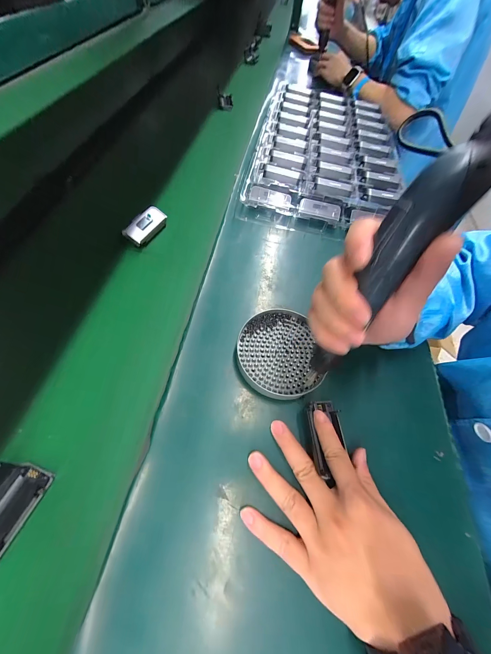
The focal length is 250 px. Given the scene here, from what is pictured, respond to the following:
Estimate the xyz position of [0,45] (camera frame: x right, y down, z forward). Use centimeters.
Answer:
(-79.4, -91.5, 79.7)

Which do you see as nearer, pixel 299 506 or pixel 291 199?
pixel 299 506

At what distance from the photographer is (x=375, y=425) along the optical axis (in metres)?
0.319

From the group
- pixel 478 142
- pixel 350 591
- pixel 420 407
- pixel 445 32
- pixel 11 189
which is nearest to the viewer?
pixel 478 142

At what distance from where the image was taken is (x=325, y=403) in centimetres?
28.9

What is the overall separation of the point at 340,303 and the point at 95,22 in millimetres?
1504

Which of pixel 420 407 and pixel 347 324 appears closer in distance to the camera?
pixel 347 324

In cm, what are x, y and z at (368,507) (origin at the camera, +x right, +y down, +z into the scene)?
(10.2, 14.9, 20.3)

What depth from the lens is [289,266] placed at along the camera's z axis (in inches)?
15.68

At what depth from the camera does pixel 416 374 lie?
1.118 ft

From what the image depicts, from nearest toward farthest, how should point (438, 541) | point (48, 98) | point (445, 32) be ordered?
point (438, 541)
point (445, 32)
point (48, 98)

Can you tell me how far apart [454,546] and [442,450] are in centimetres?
8.8

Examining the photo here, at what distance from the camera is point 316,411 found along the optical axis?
0.898ft

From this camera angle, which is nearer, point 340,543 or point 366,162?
point 340,543

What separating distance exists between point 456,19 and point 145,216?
0.784 m

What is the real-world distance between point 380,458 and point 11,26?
4.932 ft

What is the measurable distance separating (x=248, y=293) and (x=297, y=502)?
255mm

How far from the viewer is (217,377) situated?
0.998 feet

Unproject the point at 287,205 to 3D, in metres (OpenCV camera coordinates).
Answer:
(0.074, -0.216, 0.437)

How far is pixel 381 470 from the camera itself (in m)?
0.285

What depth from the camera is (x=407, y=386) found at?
0.337 metres

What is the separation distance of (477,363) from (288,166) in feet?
1.398

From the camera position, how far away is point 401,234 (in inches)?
6.71
